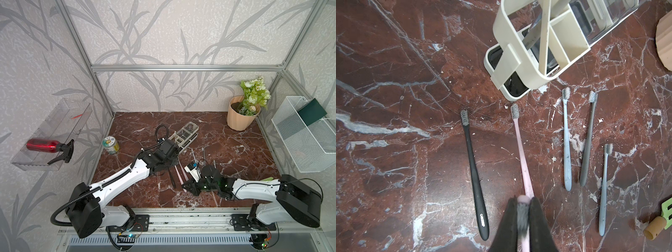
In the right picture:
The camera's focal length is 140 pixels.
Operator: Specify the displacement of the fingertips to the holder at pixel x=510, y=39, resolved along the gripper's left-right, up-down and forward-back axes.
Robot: 1.2 centimetres to the left, 9.5 centimetres up and 8.8 centimetres forward.
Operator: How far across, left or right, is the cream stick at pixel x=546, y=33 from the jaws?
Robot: 2.1 centimetres to the right.
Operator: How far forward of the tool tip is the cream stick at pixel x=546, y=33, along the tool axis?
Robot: 9.4 centimetres.
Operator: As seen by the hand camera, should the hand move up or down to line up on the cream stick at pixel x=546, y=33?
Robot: Up.
